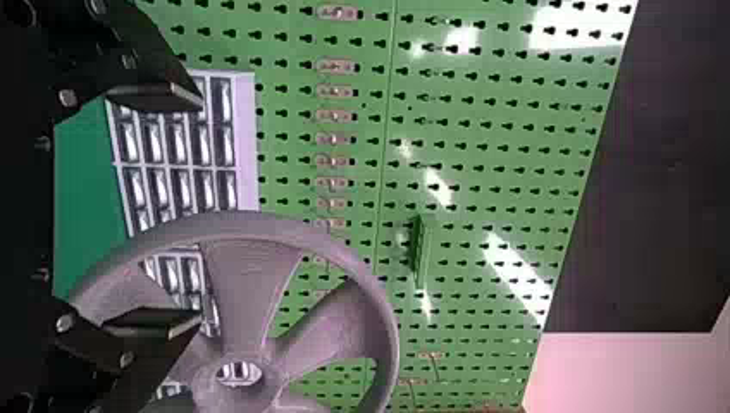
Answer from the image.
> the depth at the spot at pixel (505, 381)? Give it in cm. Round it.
111 cm
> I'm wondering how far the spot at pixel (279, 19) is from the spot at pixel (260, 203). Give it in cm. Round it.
39 cm
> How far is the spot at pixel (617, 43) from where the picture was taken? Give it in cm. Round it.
78 cm
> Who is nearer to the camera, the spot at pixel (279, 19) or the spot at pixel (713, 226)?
the spot at pixel (279, 19)
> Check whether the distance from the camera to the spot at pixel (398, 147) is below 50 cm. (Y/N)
N
